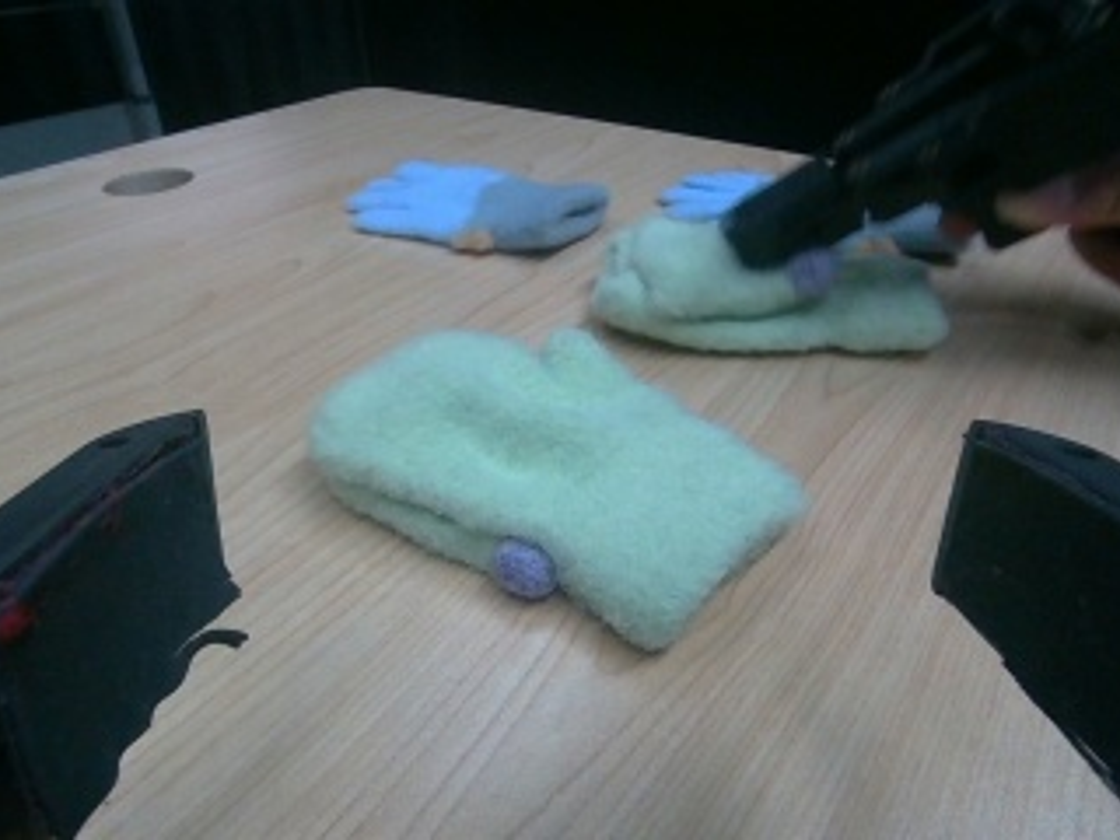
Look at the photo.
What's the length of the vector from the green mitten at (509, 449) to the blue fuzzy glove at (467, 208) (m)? 0.195 m.
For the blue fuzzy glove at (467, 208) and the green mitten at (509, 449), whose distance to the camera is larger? The blue fuzzy glove.
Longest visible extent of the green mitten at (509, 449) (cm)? 10.6 cm.
